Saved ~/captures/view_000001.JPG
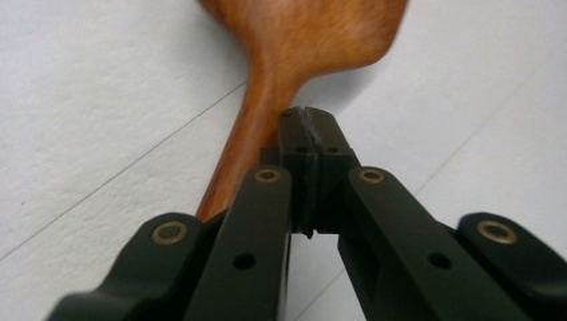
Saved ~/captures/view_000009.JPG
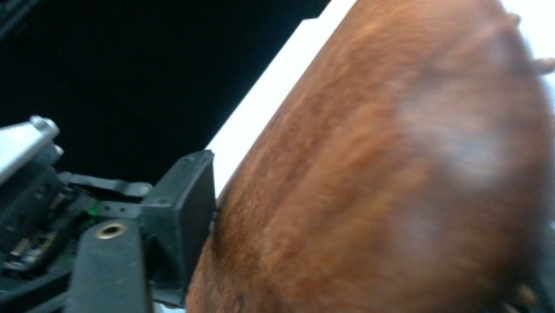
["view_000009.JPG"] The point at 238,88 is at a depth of 128.6 cm.
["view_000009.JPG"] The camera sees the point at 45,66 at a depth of 87.7 cm.
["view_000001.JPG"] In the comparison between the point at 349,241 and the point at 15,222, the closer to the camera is the point at 349,241.
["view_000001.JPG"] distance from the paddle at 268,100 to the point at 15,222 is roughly 10.2 cm
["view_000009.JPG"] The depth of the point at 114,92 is 102.0 cm.
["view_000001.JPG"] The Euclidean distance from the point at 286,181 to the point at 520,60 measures 17.4 cm.
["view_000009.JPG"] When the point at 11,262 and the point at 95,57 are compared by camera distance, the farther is the point at 95,57.
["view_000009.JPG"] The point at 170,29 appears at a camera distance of 105.4 cm.
